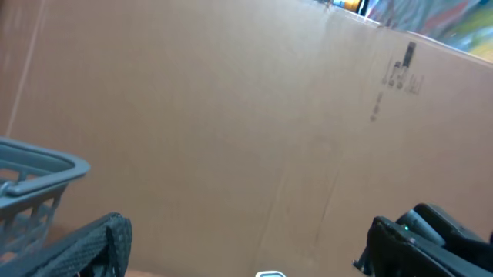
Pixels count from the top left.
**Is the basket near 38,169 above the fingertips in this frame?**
yes

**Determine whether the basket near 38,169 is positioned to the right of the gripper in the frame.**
no

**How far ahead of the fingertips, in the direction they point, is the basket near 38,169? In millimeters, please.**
approx. 236 mm

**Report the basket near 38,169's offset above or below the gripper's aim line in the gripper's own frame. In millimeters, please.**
129 mm down

